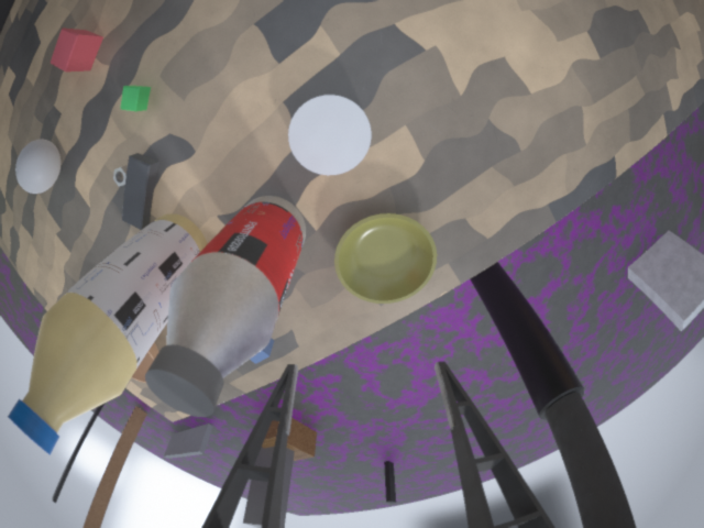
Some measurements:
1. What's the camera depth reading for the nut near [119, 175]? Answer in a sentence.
From the lens, the nut near [119, 175] is about 18.9 cm away.
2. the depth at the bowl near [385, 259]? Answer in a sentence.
The range from the camera to the bowl near [385, 259] is 22.8 cm.
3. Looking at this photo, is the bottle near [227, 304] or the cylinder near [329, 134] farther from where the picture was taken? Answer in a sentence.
In this photo, of the bottle near [227, 304] and the cylinder near [329, 134], the more distant one is the cylinder.
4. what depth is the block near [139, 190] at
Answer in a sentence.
The block near [139, 190] lies at roughly 18.6 cm from the camera.
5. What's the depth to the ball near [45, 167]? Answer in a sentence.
Relative to the camera, the ball near [45, 167] sits at a depth of 14.8 cm.
